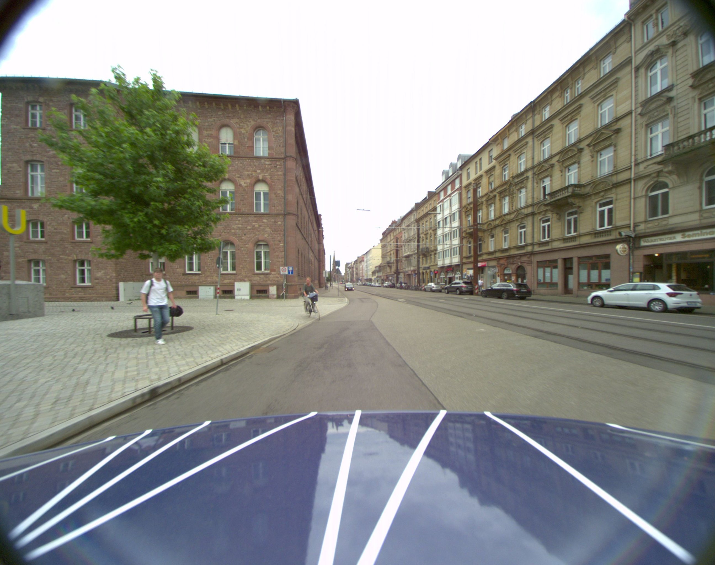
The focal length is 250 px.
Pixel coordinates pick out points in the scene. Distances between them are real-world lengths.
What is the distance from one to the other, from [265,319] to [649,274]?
23639 millimetres

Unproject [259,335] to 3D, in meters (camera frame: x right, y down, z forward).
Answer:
(-3.12, 1.56, 7.84)

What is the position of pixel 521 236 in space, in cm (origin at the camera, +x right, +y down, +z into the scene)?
(1731, -515, 2677)

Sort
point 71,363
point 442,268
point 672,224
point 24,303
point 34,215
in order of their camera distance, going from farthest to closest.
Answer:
point 442,268
point 34,215
point 672,224
point 24,303
point 71,363

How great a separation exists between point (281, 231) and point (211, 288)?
24.0 feet

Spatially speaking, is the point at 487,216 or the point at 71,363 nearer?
the point at 71,363

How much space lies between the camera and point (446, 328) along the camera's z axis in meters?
8.25

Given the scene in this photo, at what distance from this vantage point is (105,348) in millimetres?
6216

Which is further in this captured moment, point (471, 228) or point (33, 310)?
point (471, 228)

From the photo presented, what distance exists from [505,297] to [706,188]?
1184 cm

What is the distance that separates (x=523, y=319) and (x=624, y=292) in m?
8.13

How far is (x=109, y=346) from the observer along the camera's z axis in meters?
6.37

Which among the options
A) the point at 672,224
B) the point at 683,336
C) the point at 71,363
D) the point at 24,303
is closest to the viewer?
the point at 71,363

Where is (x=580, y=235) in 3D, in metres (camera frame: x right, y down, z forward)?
(17.76, -4.02, 20.12)

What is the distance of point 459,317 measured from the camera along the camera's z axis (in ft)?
34.9

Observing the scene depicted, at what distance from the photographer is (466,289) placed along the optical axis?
29.1 meters

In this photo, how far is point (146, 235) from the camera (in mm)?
6871

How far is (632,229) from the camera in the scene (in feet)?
54.6

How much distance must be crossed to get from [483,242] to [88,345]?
36.2m

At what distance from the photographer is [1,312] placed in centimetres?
947

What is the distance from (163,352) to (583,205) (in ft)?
90.1

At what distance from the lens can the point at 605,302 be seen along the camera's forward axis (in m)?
14.0

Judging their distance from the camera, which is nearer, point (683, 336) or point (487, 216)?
point (683, 336)
